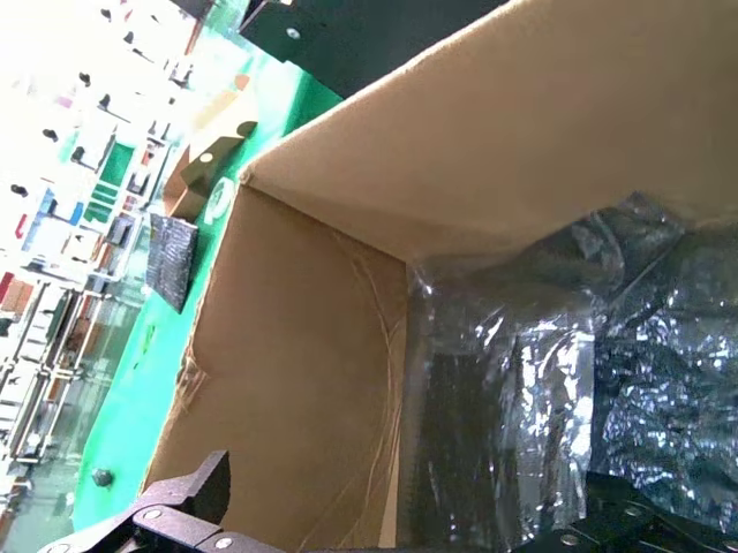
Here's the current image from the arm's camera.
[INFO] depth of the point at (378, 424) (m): 0.298
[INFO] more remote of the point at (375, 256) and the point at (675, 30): point at (375, 256)
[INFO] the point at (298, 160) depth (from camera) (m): 0.218
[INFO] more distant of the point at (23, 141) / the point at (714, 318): point at (23, 141)
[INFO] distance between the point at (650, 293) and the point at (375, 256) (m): 0.162
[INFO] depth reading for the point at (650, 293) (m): 0.191
